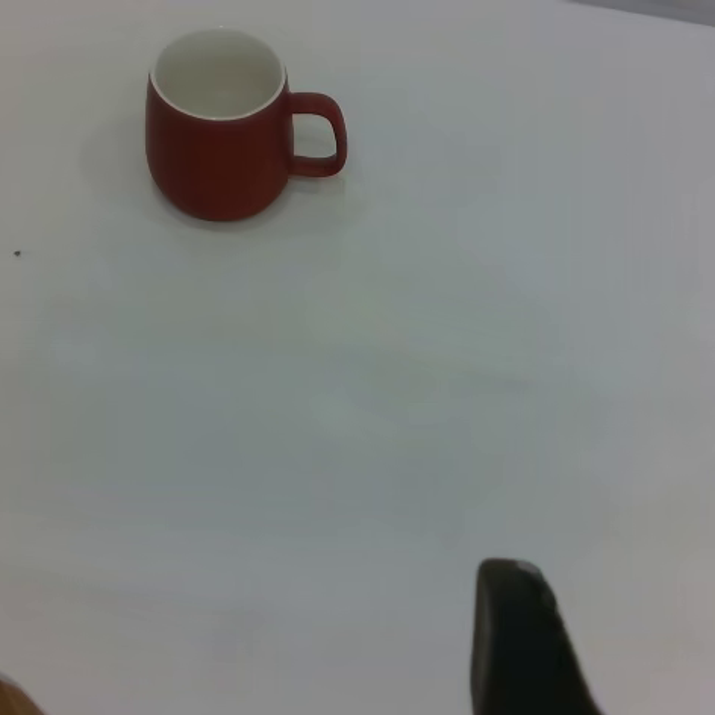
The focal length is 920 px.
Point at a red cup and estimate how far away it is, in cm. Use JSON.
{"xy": [223, 105], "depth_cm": 54.9}
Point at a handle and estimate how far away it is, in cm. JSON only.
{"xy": [317, 105], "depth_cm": 53.3}
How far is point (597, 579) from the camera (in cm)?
44.3
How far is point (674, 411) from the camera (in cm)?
49.2
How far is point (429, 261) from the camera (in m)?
0.537
